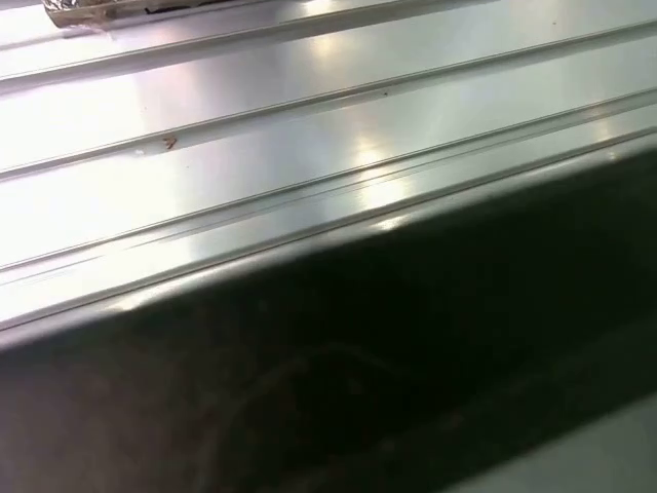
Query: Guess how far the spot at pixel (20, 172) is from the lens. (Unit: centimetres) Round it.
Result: Looks like 17 cm.
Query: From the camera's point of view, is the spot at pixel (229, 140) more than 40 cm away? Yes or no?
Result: no
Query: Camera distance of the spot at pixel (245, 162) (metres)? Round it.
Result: Its depth is about 0.19 m.
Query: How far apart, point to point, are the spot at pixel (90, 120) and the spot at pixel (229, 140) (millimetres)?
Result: About 61 mm, straight-line.
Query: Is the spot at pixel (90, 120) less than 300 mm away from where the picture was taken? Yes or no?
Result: yes
